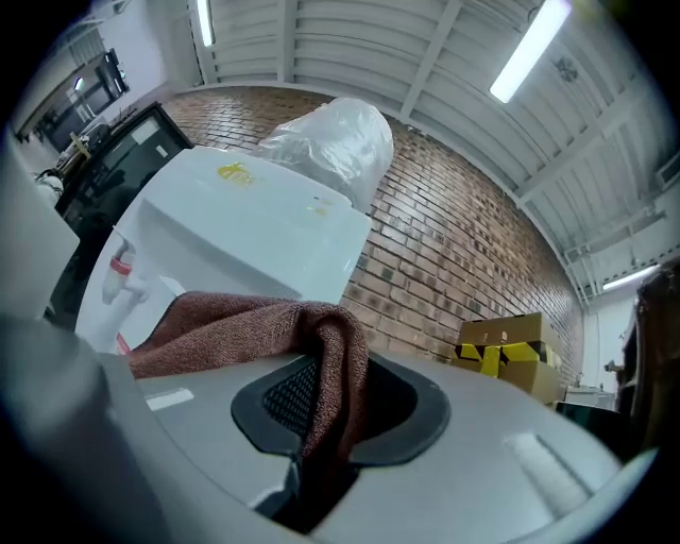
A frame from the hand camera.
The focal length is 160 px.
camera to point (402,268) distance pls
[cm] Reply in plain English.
The z-distance from the camera to point (402,268) is 62.0 cm.
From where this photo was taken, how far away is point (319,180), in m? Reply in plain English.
Looking through the camera, point (319,180) is about 0.229 m away.
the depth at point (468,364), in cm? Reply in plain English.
The range from the camera to point (468,364) is 37.2 cm.
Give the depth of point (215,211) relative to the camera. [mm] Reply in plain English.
The range from the camera to point (215,211) is 118 mm.
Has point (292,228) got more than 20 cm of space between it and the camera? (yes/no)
No.
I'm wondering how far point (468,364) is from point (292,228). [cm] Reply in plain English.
The segment joining point (292,228) and point (468,364) has a length of 59.0 cm.
